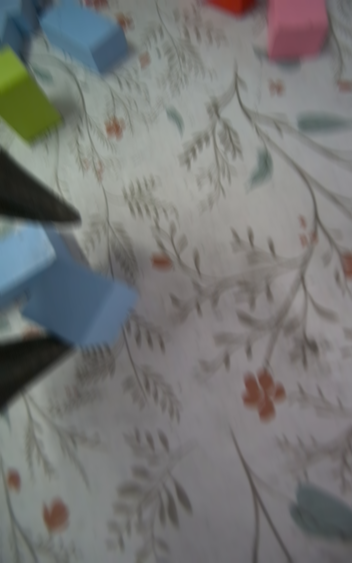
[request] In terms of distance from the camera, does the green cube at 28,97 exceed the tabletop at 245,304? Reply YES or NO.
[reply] YES
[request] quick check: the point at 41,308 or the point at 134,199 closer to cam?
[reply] The point at 41,308
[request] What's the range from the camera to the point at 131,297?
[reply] Around 10.2 centimetres
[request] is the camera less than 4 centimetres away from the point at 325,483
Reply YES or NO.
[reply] NO
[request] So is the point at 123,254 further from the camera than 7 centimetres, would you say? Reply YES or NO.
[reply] YES
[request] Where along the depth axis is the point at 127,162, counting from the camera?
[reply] Around 12.9 centimetres
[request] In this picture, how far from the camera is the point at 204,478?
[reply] Around 8.8 centimetres
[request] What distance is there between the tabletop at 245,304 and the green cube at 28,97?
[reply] Around 17.5 centimetres
